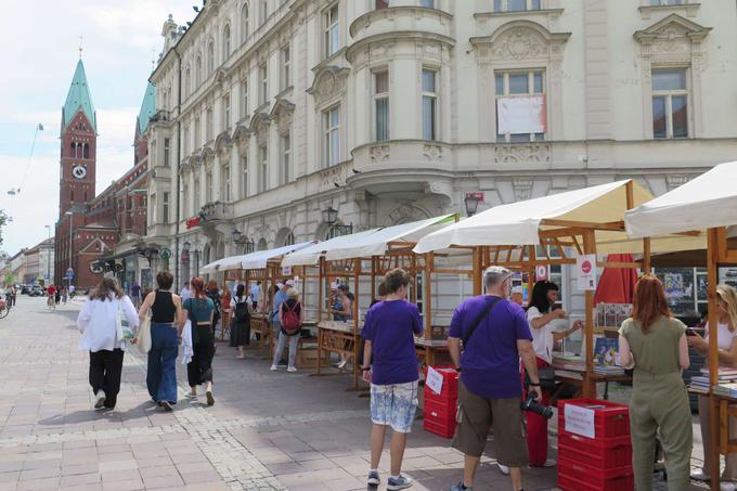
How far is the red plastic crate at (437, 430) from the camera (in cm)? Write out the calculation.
Endpoints: (423, 427), (455, 430)
Physical size ~ 36.7 cm
Apparent size = sqrt((455 - 423)**2 + (430 - 427)**2) = 32 px
Focal length ~ 650 px
Distance from the camera = focal length * physical size / apparent size = 650 * 36.7 / 32 = 745.5 cm
